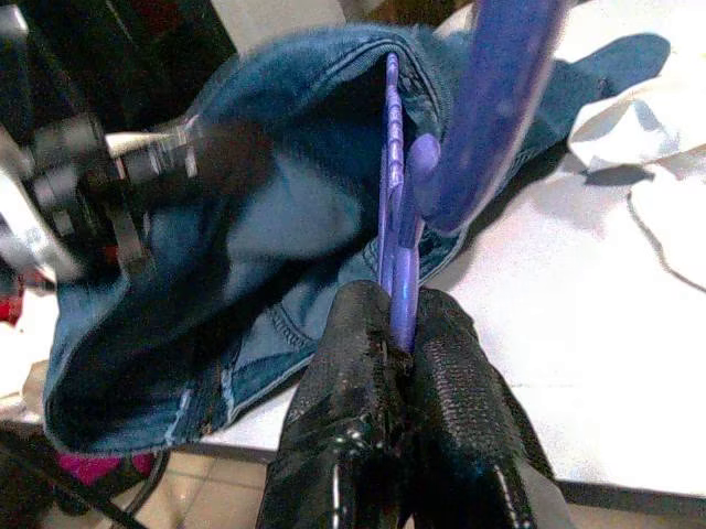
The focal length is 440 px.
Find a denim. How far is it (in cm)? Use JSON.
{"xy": [158, 390], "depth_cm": 27.0}
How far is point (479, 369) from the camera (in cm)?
6.6
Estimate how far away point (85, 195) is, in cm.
18.6
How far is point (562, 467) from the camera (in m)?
0.166
